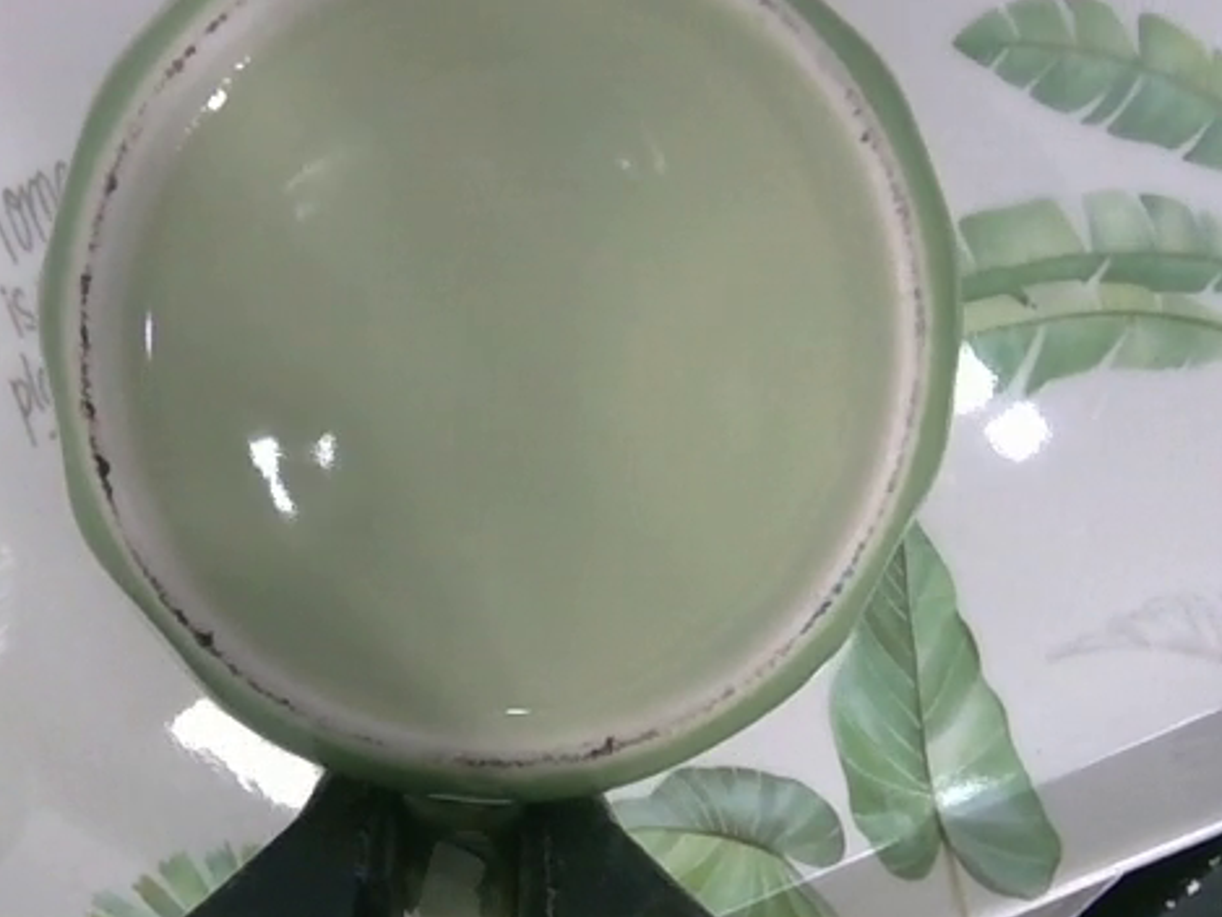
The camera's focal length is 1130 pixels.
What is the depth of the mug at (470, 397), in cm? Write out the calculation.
Real span ≈ 7.4 cm
Edges: (56, 397), (949, 397)
Span in pixels = 949 − 56 = 893 px
Depth = focal length × real span / span in pixels = 1130 × 7.4 / 893 = 9.4 cm
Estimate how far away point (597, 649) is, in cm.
9.8
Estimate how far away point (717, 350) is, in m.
0.092
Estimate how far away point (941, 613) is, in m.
0.190
